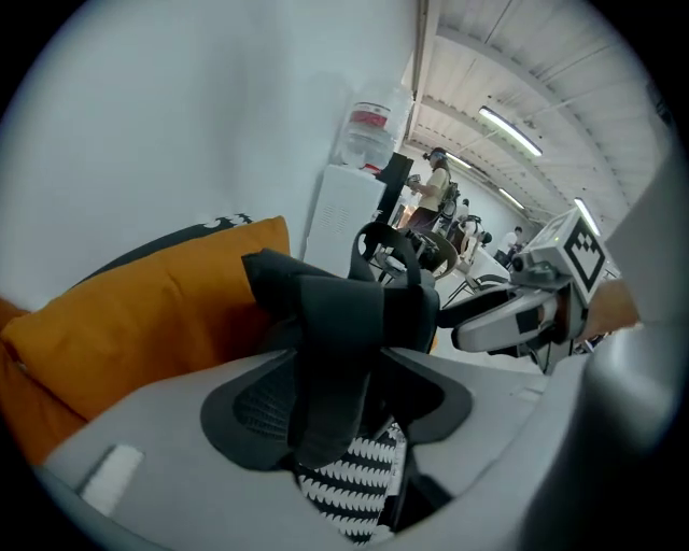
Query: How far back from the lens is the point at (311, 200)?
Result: The depth is 79.7 centimeters.
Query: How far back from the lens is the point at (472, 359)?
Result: The depth is 120.3 centimeters.
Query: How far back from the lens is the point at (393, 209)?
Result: The depth is 104.1 centimeters.
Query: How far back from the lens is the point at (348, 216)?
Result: The depth is 78.0 centimeters.
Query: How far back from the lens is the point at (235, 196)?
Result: The depth is 37.5 centimeters.
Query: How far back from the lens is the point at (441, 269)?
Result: The depth is 109.3 centimeters.
